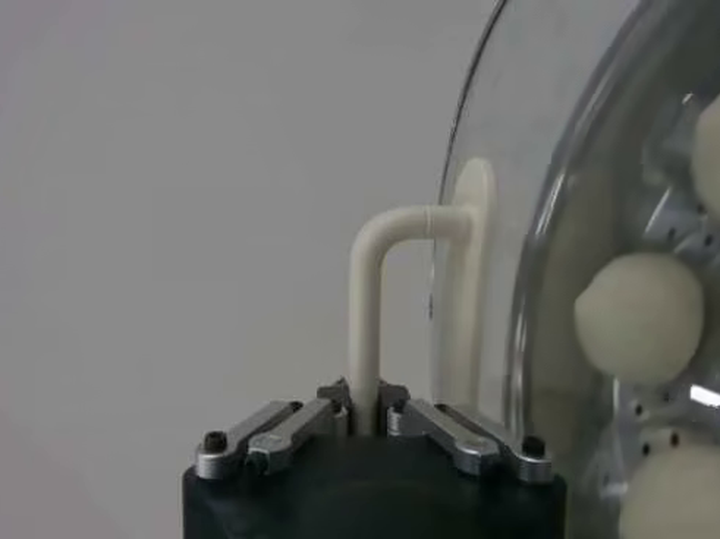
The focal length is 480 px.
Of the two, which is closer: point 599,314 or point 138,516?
point 599,314

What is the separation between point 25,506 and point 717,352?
0.75 m

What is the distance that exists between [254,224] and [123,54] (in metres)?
0.22

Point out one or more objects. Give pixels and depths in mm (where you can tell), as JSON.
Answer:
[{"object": "glass lid", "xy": [531, 220]}, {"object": "buns", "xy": [640, 317], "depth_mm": 254}]

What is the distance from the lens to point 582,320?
0.28 metres

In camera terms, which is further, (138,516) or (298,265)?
(138,516)

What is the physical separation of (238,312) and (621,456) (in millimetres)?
403

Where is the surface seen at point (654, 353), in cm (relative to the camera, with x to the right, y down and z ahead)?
(15.0, 4.3, 24.9)

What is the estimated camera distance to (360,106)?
0.49 m

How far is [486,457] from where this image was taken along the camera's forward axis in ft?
0.49

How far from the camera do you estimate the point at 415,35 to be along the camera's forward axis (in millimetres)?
473

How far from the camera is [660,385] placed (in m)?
0.27

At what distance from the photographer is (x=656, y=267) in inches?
10.29

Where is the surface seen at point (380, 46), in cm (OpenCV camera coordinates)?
(2.0, -22.1, 47.7)

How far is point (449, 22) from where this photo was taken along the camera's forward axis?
46.9 centimetres

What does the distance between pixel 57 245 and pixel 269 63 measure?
1.010 ft

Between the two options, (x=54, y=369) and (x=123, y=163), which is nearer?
(x=123, y=163)

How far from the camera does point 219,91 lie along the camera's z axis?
0.49 m
